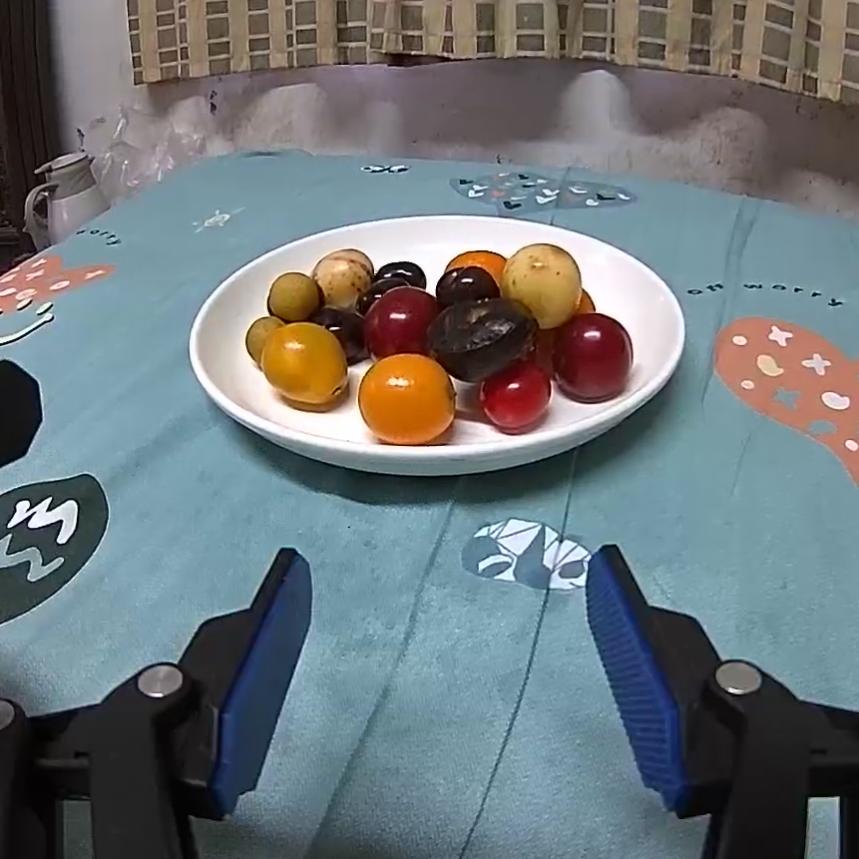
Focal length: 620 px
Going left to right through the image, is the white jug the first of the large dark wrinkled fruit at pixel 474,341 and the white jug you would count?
yes
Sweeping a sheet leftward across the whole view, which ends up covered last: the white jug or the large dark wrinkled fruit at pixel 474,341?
the white jug
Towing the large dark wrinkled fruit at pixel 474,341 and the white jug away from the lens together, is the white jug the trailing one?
no
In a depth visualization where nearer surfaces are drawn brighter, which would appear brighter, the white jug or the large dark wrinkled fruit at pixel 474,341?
the large dark wrinkled fruit
